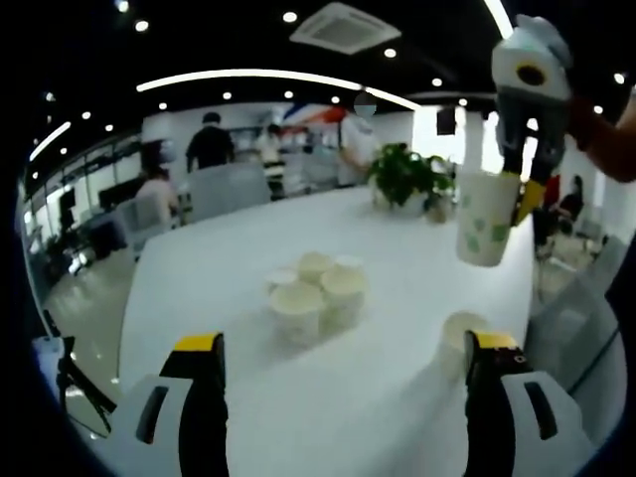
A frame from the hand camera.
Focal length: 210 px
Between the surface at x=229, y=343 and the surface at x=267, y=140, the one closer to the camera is the surface at x=229, y=343.
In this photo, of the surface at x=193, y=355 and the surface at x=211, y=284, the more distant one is the surface at x=211, y=284.
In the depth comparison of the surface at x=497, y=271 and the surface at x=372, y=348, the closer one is the surface at x=372, y=348.
